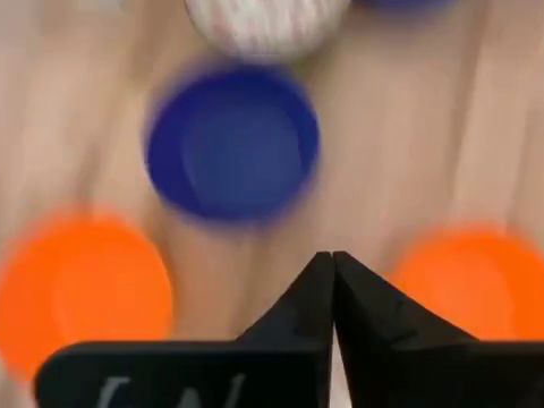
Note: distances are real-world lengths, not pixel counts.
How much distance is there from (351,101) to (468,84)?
9.6 cm

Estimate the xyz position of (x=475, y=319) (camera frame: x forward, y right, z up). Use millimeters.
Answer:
(250, 146, -83)

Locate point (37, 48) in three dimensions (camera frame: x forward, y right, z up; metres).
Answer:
(0.312, -0.189, 0.126)

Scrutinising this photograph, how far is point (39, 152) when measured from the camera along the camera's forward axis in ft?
0.995

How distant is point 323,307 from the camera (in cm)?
7.0

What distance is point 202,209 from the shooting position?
0.255m

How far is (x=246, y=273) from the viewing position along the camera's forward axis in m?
0.282

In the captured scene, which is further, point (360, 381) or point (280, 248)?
point (280, 248)

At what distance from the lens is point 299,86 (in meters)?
0.293

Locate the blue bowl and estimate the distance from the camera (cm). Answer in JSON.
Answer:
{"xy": [232, 141], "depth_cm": 29.3}

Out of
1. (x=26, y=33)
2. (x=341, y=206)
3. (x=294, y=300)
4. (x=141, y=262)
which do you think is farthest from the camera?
(x=26, y=33)

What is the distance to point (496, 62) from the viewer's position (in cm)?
28.3

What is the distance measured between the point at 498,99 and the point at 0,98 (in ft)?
1.310

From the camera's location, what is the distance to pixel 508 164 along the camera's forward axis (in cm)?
27.5

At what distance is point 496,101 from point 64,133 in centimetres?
34.7

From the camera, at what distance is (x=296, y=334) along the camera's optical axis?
60 mm

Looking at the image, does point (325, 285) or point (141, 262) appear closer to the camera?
point (325, 285)

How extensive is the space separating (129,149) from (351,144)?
0.574 feet
